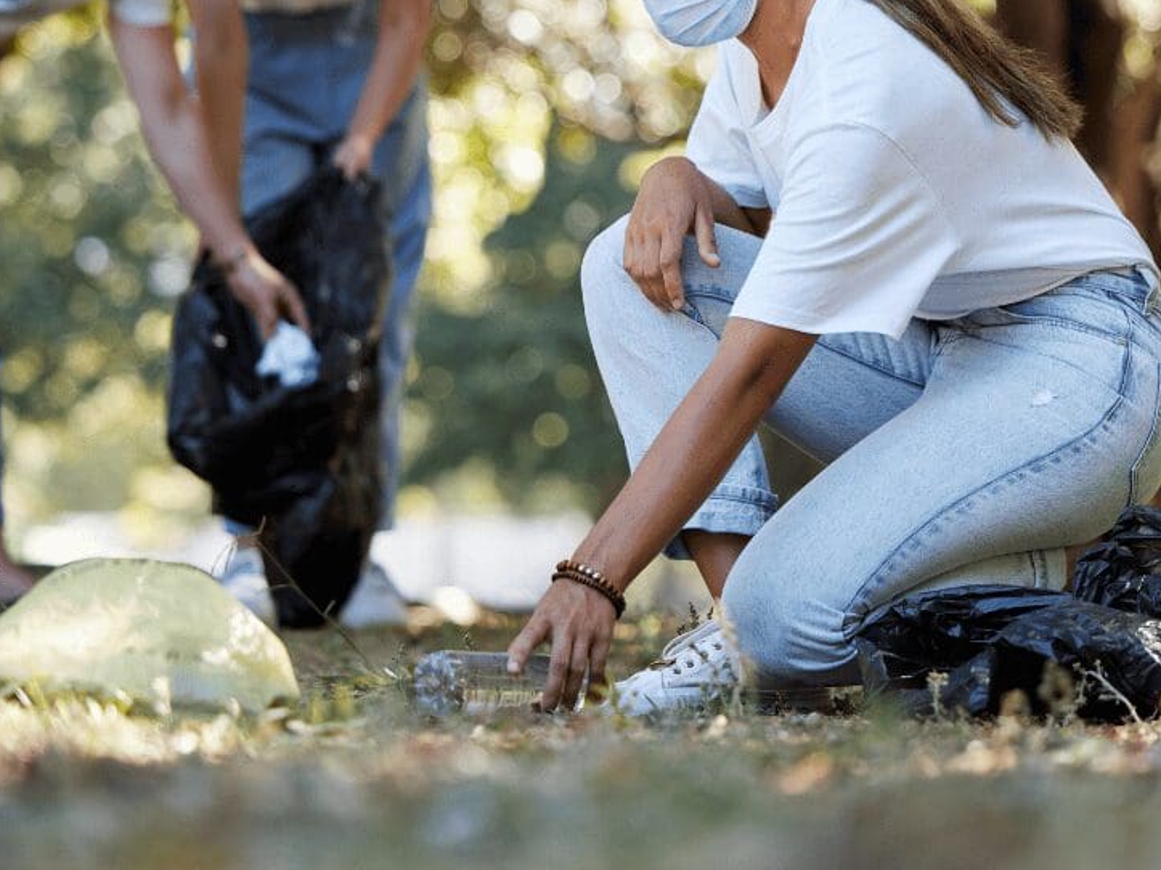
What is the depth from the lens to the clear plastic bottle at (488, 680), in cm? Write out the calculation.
Edge pixels: (413, 682), (545, 686)
Real span across the line of sight ≈ 19.8 cm
Span in pixels = √((545 - 413)² + (686 - 682)²) = 132 px
Focal length ≈ 1940 px
Depth = focal length × real span / span in pixels = 1940 × 19.8 / 132 = 291.0 cm
